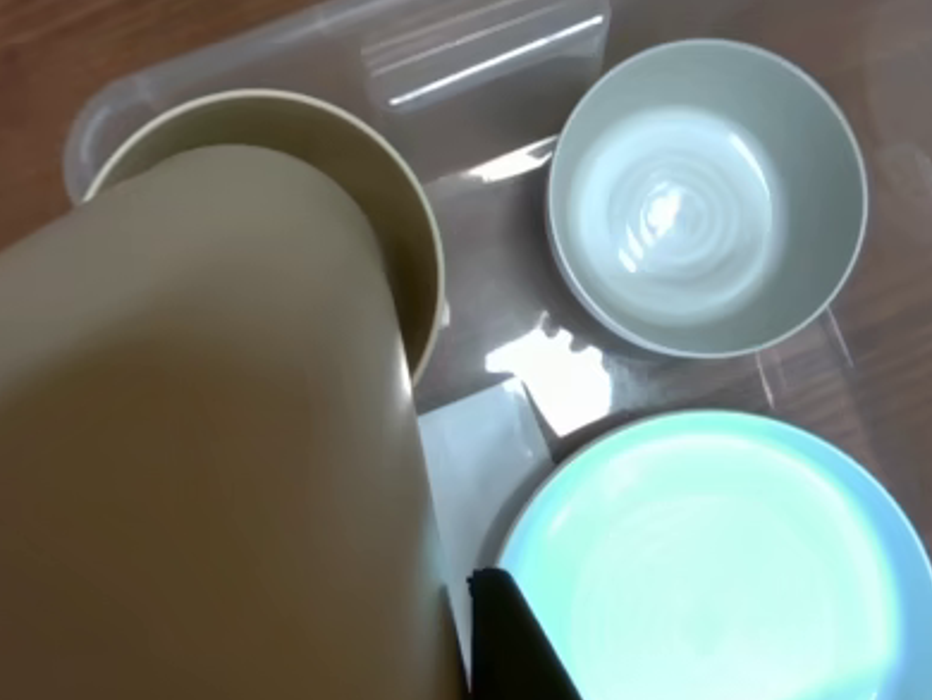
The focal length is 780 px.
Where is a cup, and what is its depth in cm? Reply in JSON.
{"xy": [708, 168], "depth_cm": 33.4}
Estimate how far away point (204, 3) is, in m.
0.37
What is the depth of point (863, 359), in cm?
35.7
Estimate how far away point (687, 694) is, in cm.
33.2
